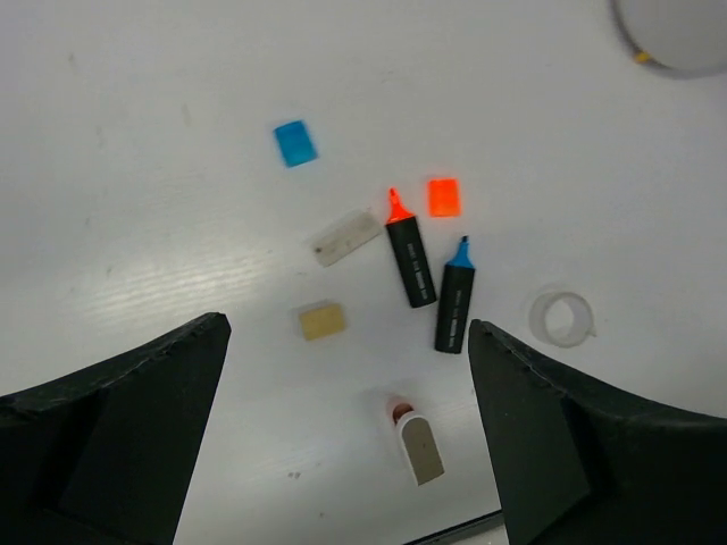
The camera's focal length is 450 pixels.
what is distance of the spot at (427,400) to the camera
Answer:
37.7 cm
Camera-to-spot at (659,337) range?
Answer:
42.3 cm
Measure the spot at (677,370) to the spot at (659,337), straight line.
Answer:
3.8 cm
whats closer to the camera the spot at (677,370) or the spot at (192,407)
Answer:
The spot at (192,407)
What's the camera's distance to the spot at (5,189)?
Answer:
31.8 cm
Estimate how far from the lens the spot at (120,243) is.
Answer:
33.2 cm
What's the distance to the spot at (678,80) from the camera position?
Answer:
43.5 cm
